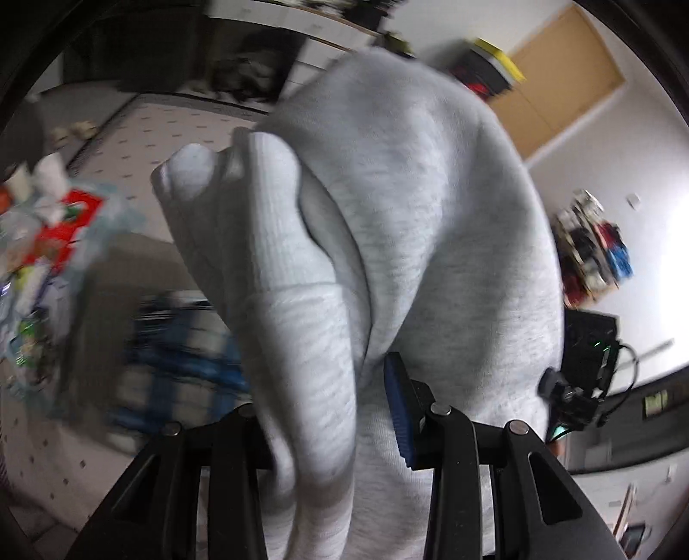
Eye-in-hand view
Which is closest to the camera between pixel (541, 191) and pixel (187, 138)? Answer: Pixel (187, 138).
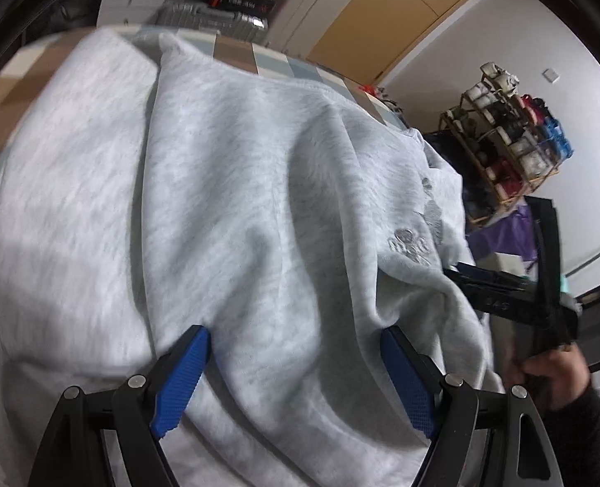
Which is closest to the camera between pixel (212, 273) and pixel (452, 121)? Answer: Pixel (212, 273).
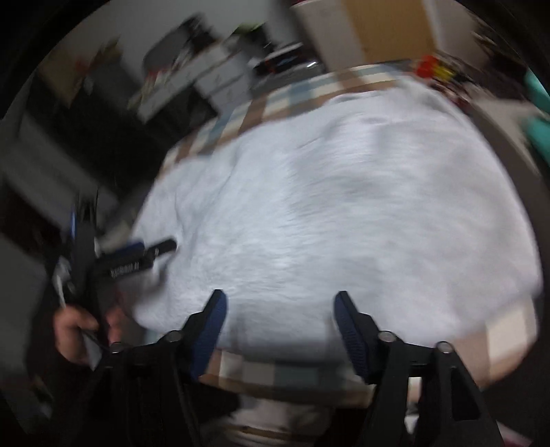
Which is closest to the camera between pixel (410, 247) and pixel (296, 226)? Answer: Pixel (410, 247).
